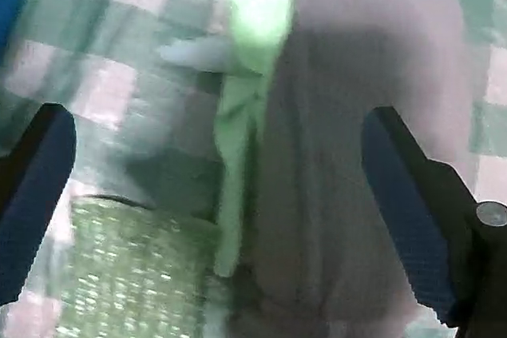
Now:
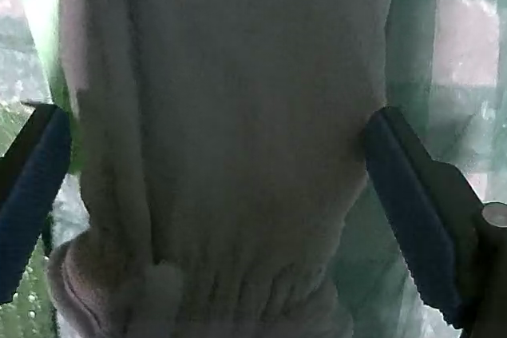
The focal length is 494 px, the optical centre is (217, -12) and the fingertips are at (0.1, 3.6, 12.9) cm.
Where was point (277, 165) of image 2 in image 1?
[392, 260]
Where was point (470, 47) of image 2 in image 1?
[497, 190]
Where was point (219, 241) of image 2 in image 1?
[363, 309]
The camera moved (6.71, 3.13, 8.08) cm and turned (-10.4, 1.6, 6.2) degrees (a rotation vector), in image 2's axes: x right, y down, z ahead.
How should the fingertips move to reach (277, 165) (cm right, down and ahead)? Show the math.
In image 1: (392, 260)
Lens distortion: too large to triangulate
Estimated depth ≈ 11.4 cm
Right of the camera ≈ 1.5 cm
Down from the camera ≈ 4.3 cm
From the fingertips = (right, down, depth) - fingertips = (1.5, 4.3, 11.4) - (0.1, 3.6, 12.9) = (1.4, 0.7, -1.5) cm
Would closing now pinch that exact spot? yes
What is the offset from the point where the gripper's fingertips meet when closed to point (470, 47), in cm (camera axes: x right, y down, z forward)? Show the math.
In image 1: (497, 190)
Lens distortion: too large to triangulate
Estimated depth ≈ 17.7 cm
Right of the camera ≈ 10.1 cm
Down from the camera ≈ 2.4 cm
From the fingertips = (right, down, depth) - fingertips = (10.1, 2.4, 17.7) - (0.1, 3.6, 12.9) = (10.0, -1.2, 4.8) cm
Would closing now pinch that exact spot? no
